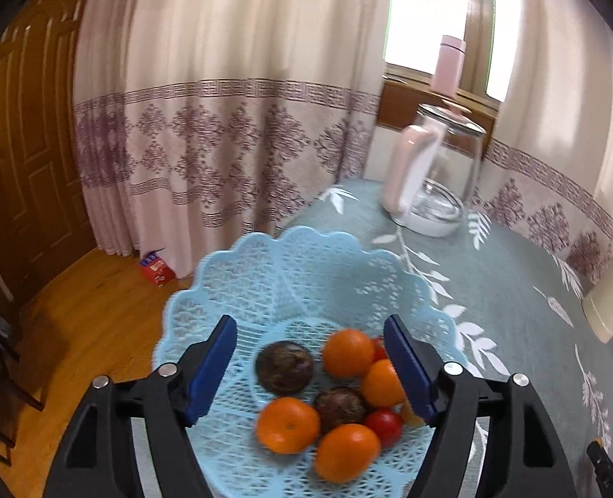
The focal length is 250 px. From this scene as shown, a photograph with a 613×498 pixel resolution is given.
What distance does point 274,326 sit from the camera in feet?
0.666

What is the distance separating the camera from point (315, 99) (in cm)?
49.2

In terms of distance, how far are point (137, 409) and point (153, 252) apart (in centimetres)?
131.5

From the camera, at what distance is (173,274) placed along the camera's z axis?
1.162 m

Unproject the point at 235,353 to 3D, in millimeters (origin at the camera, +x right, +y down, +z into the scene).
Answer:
(-53, 79, 174)

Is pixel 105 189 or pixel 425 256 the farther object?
pixel 105 189

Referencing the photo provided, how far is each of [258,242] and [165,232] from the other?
40.68 inches

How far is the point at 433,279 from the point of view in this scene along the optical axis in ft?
0.934

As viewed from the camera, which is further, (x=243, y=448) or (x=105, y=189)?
(x=105, y=189)

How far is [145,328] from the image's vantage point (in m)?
0.913

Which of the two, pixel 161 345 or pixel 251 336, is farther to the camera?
pixel 251 336

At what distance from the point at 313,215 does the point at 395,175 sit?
12.8 centimetres

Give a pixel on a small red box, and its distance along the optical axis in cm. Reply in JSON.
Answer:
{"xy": [155, 268], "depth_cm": 108.9}

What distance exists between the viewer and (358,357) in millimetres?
163

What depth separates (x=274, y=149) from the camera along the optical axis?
62.3 centimetres

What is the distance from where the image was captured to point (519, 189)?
0.418 metres

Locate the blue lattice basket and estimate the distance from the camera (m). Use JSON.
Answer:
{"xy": [245, 281], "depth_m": 0.195}

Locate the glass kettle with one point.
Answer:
(434, 182)

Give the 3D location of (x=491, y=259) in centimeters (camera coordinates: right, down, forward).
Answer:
(30.3, 1.5, 33.4)

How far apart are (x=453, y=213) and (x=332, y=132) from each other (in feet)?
1.017
